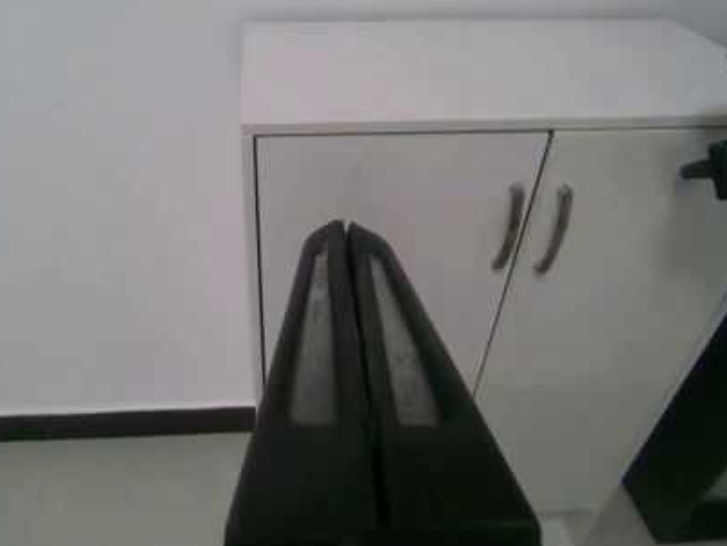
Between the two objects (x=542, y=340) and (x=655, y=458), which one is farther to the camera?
(x=655, y=458)

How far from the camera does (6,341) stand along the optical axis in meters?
1.016

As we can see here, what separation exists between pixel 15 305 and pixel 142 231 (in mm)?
281

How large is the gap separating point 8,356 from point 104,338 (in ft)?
0.617

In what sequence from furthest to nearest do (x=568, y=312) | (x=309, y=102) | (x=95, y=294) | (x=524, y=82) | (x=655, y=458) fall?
1. (x=655, y=458)
2. (x=95, y=294)
3. (x=568, y=312)
4. (x=524, y=82)
5. (x=309, y=102)

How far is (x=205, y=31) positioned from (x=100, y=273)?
1.451ft

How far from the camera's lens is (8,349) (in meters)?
1.026

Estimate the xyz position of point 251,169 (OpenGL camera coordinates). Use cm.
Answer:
(-10.0, 9.1, -51.7)

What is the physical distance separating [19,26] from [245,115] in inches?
16.52

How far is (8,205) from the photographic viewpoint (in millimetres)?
851

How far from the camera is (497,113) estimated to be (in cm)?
55.9

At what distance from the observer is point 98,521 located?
1.085 meters

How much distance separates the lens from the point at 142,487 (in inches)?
44.77

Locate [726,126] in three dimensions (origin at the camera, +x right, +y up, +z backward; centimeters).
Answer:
(33.9, 13.9, -60.0)

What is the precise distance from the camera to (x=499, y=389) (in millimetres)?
817

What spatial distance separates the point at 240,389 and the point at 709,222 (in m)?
0.853

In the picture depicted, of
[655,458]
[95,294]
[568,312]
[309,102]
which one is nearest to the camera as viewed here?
[309,102]

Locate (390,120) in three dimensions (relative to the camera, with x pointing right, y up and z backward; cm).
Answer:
(2.2, 13.5, -53.3)

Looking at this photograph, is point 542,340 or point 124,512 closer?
point 542,340

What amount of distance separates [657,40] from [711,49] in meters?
0.059

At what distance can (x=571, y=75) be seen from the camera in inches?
25.65

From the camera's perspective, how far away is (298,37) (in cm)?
70.2

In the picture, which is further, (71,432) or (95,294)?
(71,432)
